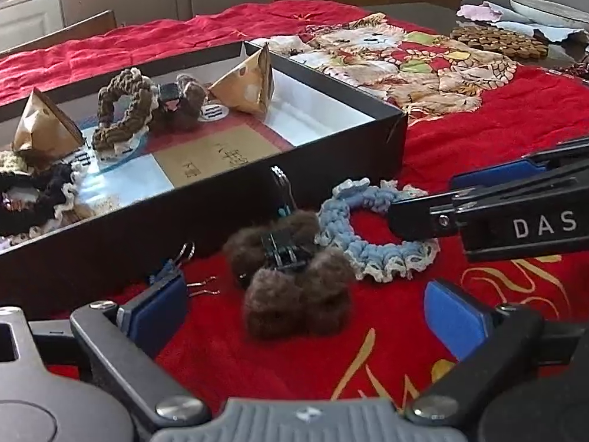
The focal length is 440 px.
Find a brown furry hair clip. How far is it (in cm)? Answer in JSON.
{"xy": [296, 283], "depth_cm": 15.9}
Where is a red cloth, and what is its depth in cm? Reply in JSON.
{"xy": [388, 352], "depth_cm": 15.9}
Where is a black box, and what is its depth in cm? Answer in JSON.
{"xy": [83, 262], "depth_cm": 16.9}
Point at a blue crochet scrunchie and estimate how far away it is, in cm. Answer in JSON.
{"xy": [381, 262], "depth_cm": 19.3}
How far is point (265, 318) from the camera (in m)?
0.157
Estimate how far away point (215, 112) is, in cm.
34.0
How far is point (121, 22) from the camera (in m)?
1.317
